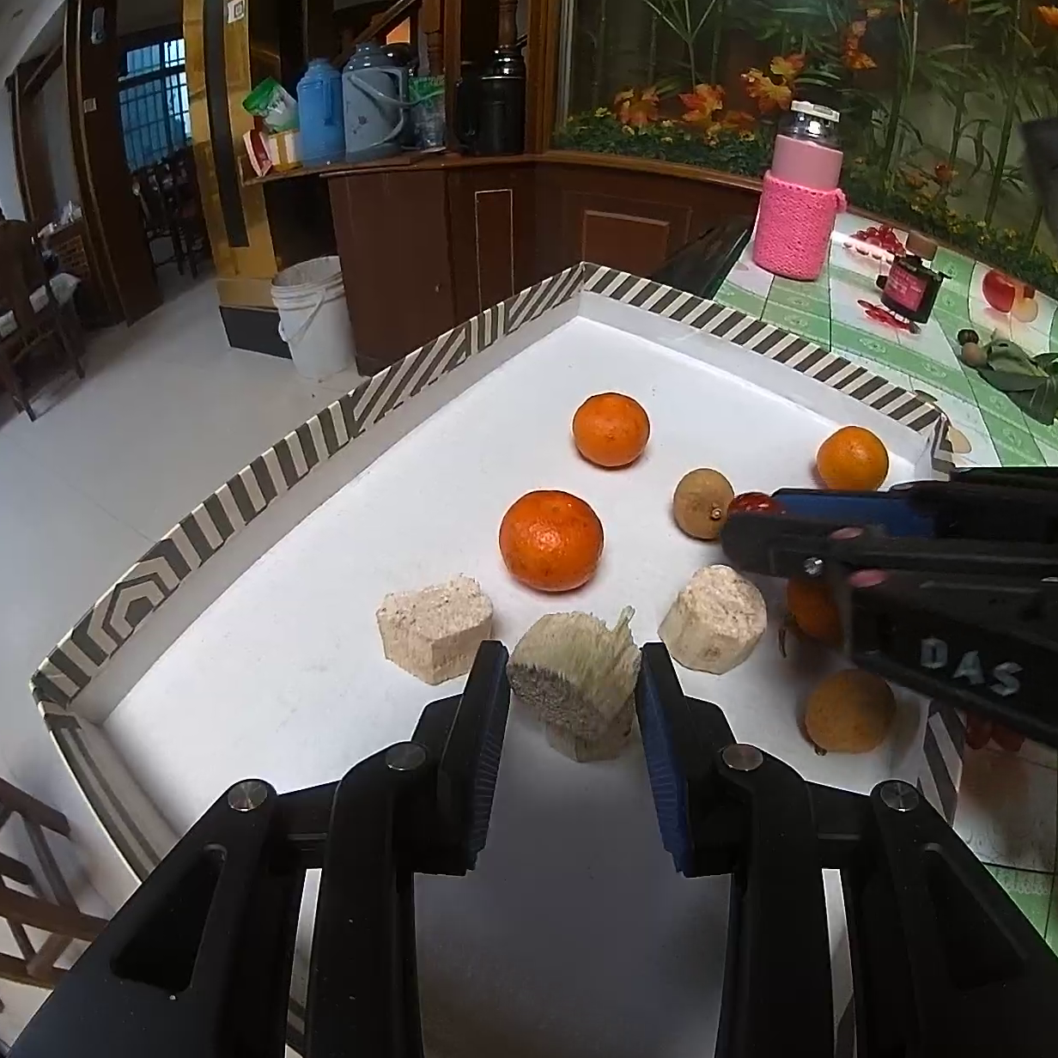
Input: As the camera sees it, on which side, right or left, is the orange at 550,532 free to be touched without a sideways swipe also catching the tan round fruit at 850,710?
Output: left
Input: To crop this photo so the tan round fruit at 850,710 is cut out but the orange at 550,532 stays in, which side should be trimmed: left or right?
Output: right
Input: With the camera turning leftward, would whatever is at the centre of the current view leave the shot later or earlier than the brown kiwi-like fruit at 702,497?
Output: later
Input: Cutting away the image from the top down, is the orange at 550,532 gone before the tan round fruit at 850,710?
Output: yes
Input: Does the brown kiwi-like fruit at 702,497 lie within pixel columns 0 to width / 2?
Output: no
